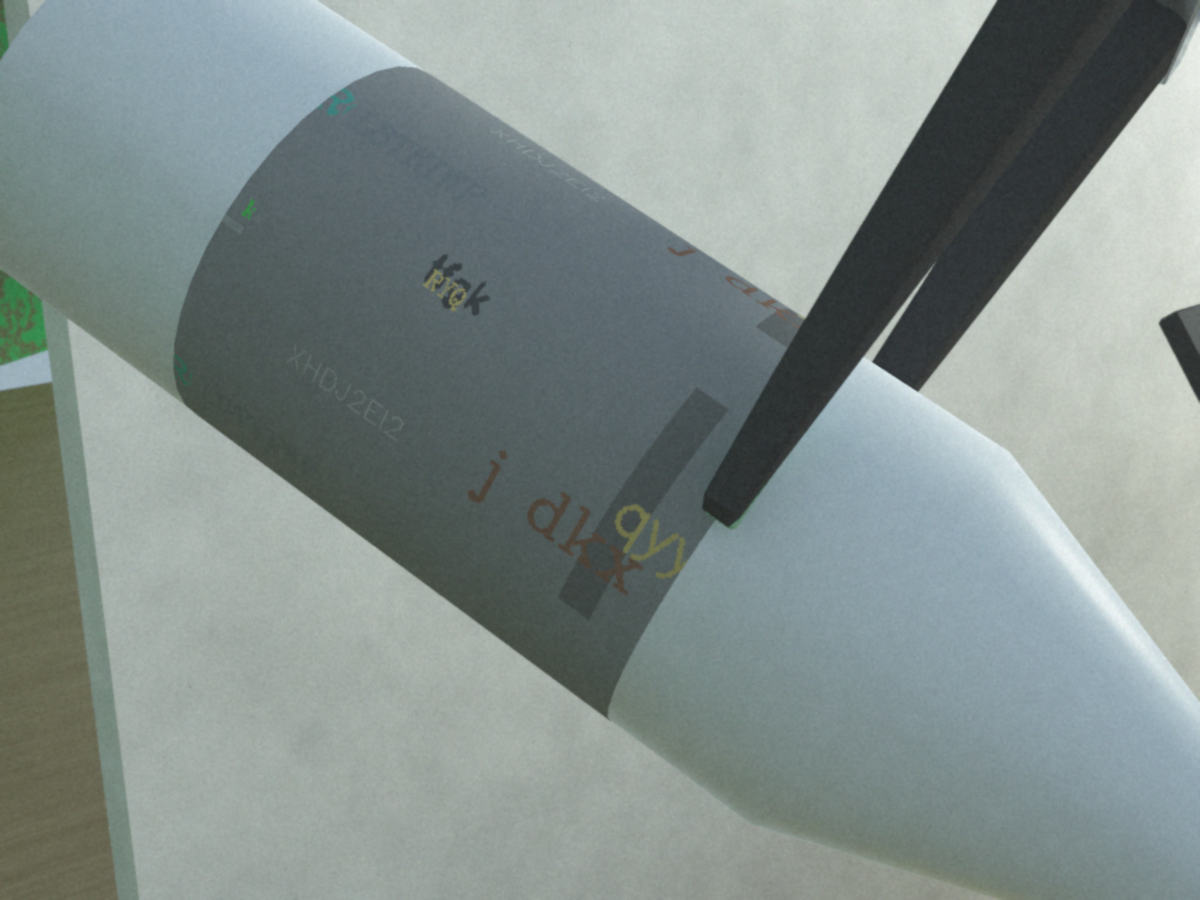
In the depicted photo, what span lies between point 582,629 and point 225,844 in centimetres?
35.8

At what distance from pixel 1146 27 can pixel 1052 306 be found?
48.4 cm

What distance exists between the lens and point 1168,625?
0.83 metres

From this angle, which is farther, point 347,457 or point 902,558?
point 347,457

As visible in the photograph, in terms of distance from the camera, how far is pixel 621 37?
22.07 inches

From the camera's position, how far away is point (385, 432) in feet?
0.69

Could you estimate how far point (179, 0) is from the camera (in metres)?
0.22

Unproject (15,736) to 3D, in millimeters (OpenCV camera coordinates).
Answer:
(-822, 403, 2328)

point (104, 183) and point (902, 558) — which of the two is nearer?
point (902, 558)

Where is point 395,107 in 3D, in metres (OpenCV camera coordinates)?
(-0.027, -0.046, 0.220)

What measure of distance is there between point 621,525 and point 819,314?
0.04 metres

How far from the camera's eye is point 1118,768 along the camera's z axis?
0.20 m

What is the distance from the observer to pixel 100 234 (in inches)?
8.71

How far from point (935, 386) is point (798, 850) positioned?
20.3 centimetres

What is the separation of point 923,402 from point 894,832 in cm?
5.5

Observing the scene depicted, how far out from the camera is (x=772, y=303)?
219 millimetres

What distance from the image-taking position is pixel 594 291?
0.21 meters

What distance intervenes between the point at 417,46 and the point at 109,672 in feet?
0.70

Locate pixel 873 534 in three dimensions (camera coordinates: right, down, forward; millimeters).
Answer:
(32, 10, 195)

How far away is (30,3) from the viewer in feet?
1.45
